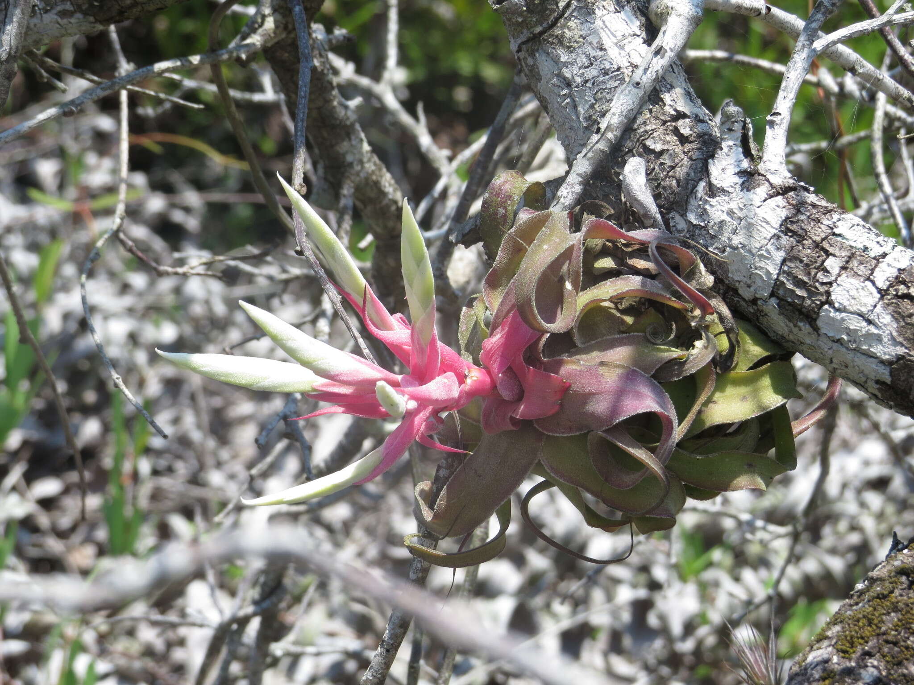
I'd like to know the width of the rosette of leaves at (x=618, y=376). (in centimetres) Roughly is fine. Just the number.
17
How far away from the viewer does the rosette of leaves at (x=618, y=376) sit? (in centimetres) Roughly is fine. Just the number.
40
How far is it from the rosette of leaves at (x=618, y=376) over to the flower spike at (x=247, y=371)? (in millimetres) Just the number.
166
